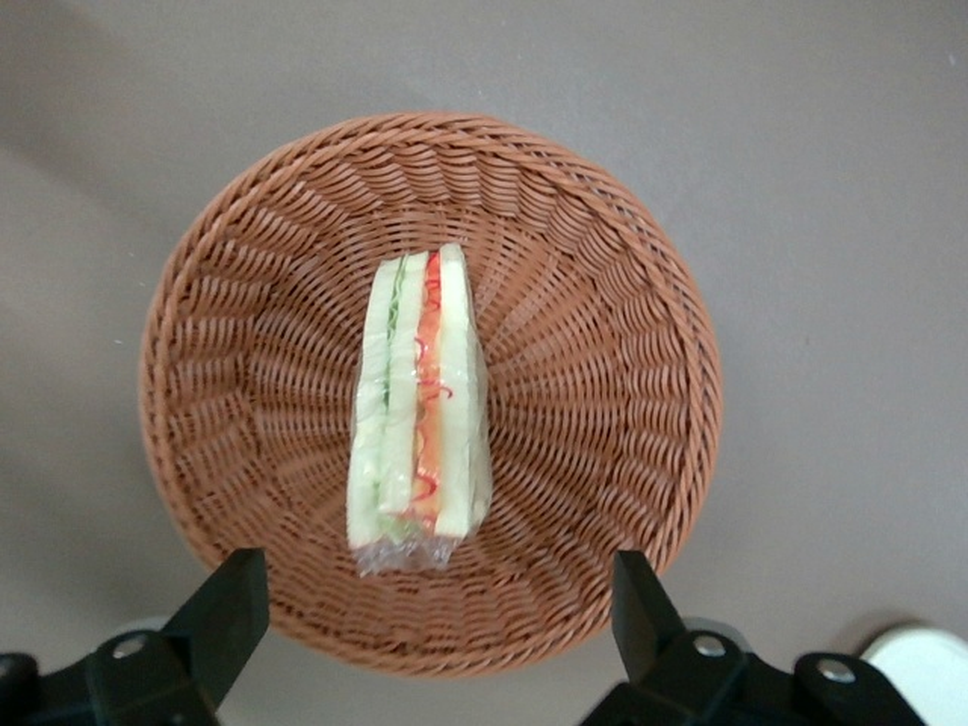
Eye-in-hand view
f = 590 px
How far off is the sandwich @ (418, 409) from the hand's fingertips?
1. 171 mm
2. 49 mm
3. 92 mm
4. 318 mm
3
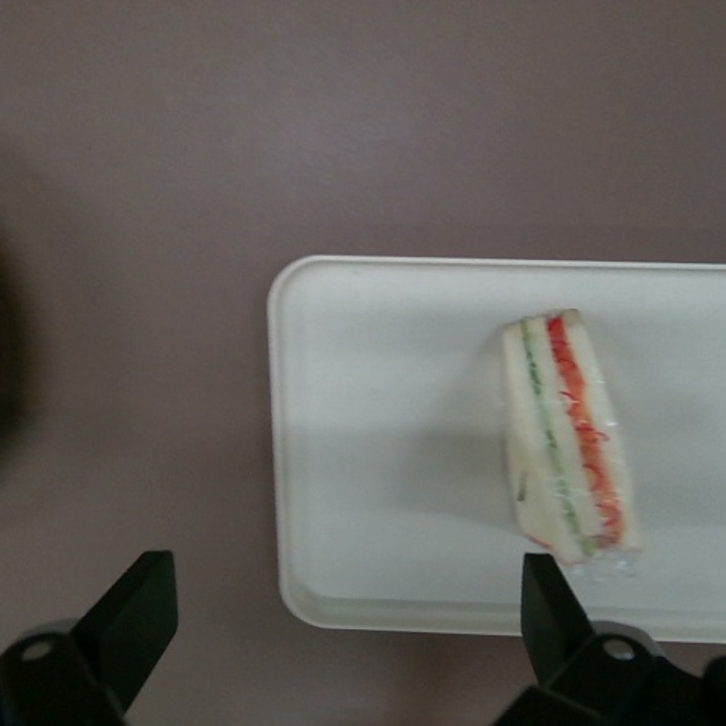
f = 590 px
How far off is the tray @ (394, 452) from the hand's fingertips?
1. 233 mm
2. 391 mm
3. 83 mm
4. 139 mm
1
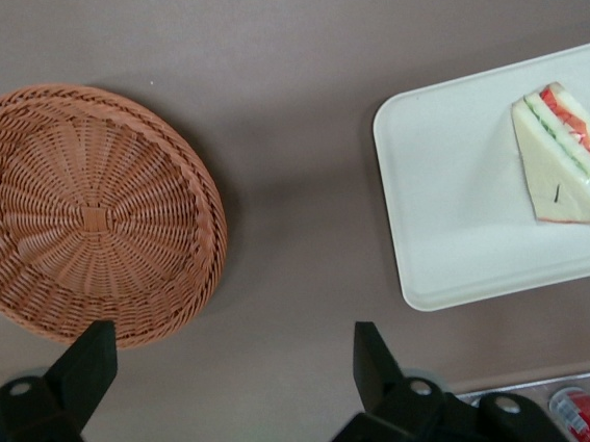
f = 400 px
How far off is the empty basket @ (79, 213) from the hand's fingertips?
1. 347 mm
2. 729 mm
1
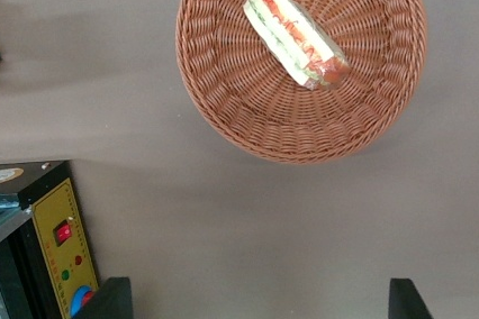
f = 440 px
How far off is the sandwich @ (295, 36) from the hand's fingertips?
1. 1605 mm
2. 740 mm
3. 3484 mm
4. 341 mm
4
